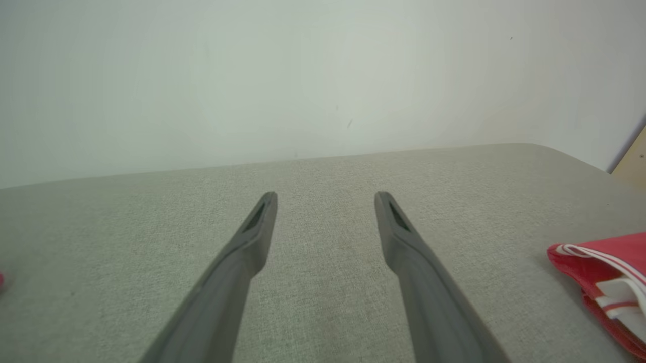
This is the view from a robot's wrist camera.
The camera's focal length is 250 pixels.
the depth at the spot at (453, 188)? Answer in a sentence.
The range from the camera to the spot at (453, 188) is 30.9 cm.
Going by depth from the camera, is the spot at (379, 157) the nearer one relative to the spot at (427, 205)? Reply YES or NO.
NO
What's the distance to the spot at (315, 205) from the camera position? Answer in a sentence.
Along the camera's viewing axis, the spot at (315, 205) is 25.7 cm out.
Need to know the nearer one: the spot at (245, 162) or the spot at (144, 199). Answer in a sentence.
Between the spot at (144, 199) and the spot at (245, 162), the nearer to the camera turns out to be the spot at (144, 199).
The spot at (555, 324) — depth? Answer in a sentence.
Measured from the camera, the spot at (555, 324) is 16.3 cm away.
Could you work out the distance between the spot at (453, 188) and the spot at (315, 205)? Answer in a sentence.
The direct distance between the spot at (453, 188) and the spot at (315, 205) works out to 18.1 cm.
